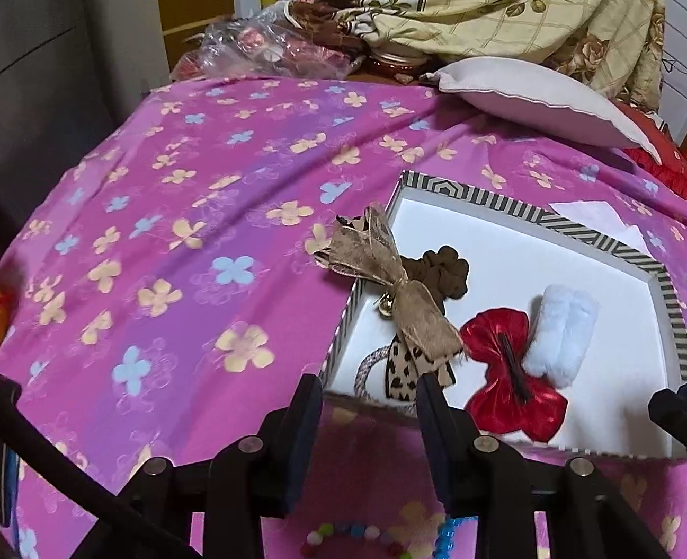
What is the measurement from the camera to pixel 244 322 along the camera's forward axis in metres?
0.232

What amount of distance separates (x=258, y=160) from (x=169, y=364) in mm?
274

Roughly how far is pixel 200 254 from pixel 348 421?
20.1 centimetres

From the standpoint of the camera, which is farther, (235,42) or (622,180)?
(235,42)

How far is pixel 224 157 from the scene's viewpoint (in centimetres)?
40.2

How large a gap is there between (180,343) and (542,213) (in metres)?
0.352

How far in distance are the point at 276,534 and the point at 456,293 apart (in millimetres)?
218

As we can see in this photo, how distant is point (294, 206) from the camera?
12.90 inches

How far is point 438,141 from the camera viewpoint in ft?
1.258

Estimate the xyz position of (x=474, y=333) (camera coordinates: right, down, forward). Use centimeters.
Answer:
(9.6, 3.9, 22.3)

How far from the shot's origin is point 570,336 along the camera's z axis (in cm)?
19.0

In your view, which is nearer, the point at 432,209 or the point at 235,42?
the point at 432,209

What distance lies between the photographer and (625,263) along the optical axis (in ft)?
0.869

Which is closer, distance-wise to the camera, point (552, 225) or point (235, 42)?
point (552, 225)

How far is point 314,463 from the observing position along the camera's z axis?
0.183 meters

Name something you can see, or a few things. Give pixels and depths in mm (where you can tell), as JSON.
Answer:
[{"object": "striped-rim box", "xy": [671, 309]}, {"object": "tan ribbon bow", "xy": [396, 288], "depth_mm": 211}, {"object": "white fluffy scrunchie", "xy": [561, 335], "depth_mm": 193}, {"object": "plastic bag", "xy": [275, 49], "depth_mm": 676}, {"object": "pillow", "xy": [540, 97], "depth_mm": 354}, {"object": "red bow clip", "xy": [508, 367], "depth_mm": 199}]

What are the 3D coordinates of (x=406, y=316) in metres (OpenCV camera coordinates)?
(0.038, 0.023, 0.197)

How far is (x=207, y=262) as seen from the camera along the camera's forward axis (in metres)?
0.283
